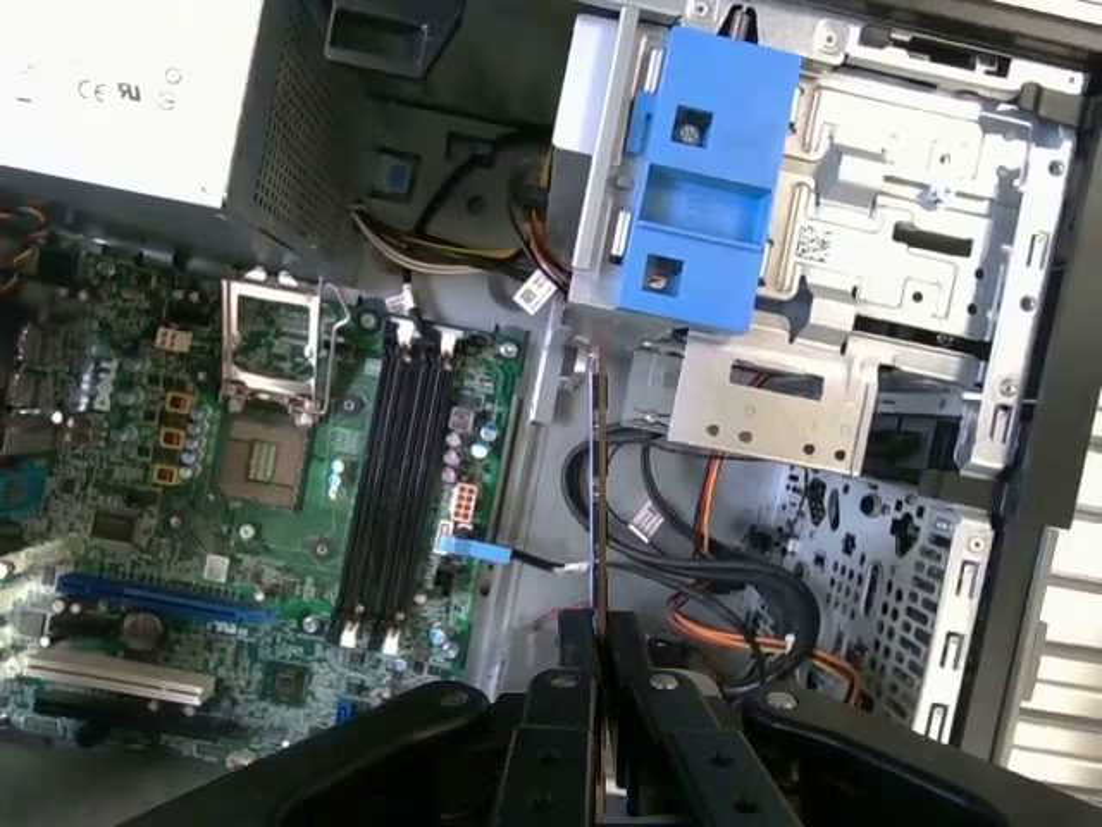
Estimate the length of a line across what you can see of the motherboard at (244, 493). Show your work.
Actual size ≈ 24.9 cm
Edge pixels: (211, 758), (272, 276)
Size in the image = sqrt((272 - 211)^2 + (758 - 276)^2) = 486 px
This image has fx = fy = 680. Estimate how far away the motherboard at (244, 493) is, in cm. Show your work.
Depth = focal length * actual size / size in the image = 680 * 24.9 / 486 = 34.8 cm
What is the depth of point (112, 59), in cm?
19.8
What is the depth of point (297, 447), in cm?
34.3
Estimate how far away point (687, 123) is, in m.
0.20
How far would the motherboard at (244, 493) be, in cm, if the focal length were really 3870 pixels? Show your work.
Depth = focal length * actual size / size in the image = 3870 * 24.9 / 486 = 198.3 cm
